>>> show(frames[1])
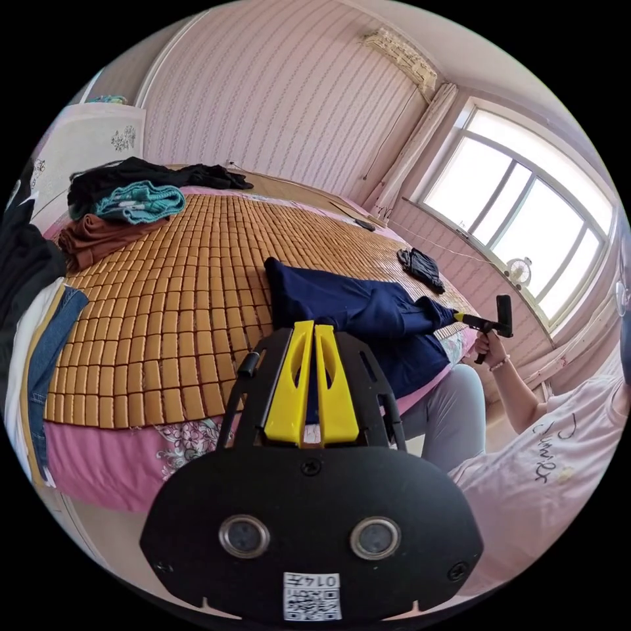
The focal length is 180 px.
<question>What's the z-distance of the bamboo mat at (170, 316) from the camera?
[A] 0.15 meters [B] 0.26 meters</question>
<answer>B</answer>
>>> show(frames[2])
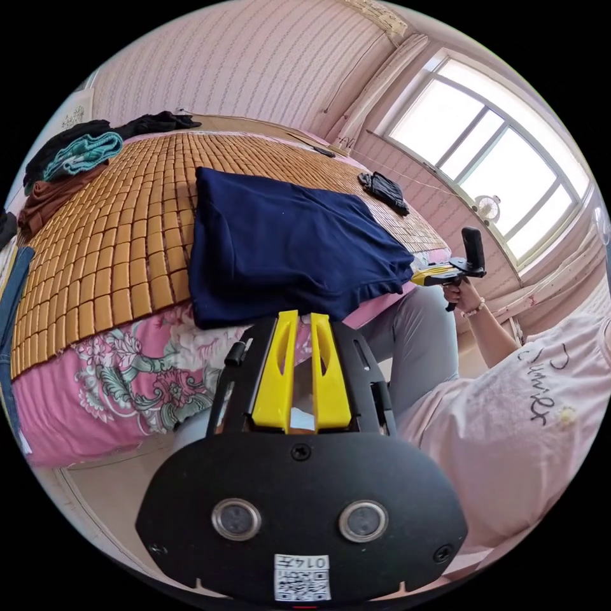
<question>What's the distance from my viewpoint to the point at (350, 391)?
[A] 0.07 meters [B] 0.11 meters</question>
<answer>A</answer>
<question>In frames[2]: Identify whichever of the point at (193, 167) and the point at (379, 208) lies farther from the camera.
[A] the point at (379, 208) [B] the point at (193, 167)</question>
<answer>A</answer>
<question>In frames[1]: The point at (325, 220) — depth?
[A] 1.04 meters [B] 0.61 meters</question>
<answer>A</answer>
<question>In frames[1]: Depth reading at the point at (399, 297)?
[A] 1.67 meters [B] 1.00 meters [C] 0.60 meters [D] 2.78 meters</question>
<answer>C</answer>
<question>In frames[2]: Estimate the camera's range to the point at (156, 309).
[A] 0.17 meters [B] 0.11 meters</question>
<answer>A</answer>
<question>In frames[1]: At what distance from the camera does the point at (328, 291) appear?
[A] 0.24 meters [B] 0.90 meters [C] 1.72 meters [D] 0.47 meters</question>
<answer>D</answer>
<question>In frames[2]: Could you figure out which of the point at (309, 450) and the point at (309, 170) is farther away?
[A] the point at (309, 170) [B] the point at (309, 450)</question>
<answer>A</answer>
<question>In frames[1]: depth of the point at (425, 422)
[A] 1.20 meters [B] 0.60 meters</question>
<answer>B</answer>
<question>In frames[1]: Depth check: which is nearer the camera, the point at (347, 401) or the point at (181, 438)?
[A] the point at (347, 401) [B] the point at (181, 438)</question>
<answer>A</answer>
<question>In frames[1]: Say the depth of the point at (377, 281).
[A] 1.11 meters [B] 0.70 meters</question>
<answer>B</answer>
